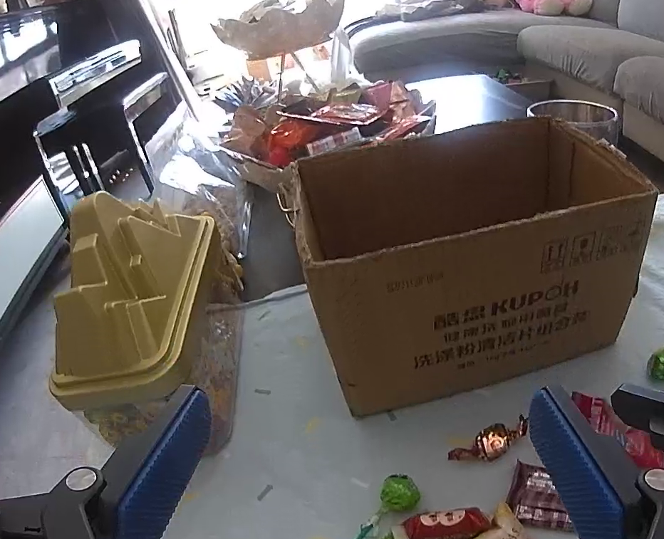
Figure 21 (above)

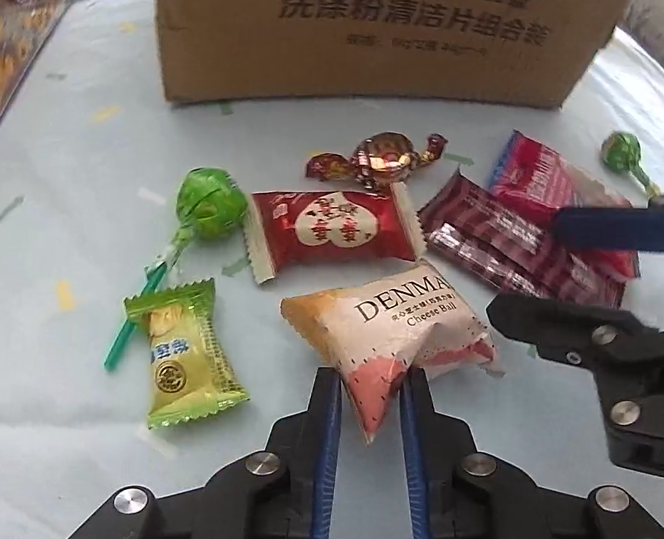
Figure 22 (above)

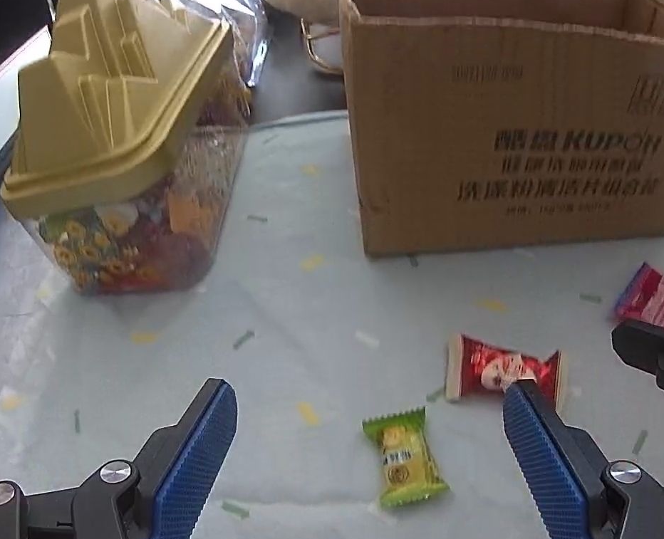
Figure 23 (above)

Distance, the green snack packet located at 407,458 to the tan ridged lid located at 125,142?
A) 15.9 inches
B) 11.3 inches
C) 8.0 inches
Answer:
C
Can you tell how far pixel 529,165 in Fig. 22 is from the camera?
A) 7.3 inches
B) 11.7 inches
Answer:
A
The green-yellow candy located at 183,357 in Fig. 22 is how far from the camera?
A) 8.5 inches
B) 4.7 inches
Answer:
B
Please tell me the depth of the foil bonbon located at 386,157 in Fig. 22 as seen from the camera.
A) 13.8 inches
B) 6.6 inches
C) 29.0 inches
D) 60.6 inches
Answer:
B
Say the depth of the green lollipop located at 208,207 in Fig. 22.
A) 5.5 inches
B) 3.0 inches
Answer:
A
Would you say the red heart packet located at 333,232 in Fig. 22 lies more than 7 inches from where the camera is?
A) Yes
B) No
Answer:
B
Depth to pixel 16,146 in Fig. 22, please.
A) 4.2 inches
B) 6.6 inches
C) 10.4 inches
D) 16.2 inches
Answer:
B
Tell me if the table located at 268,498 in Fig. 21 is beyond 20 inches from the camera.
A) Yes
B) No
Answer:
B
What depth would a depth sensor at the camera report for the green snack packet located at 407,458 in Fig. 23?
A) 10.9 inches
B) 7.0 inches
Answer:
B
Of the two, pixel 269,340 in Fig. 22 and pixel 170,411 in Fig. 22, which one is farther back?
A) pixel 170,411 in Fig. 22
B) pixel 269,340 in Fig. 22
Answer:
B
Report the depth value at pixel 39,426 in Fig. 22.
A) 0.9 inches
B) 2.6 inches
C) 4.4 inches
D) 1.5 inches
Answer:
C
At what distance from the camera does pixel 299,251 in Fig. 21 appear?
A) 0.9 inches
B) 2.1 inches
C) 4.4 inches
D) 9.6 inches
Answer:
D
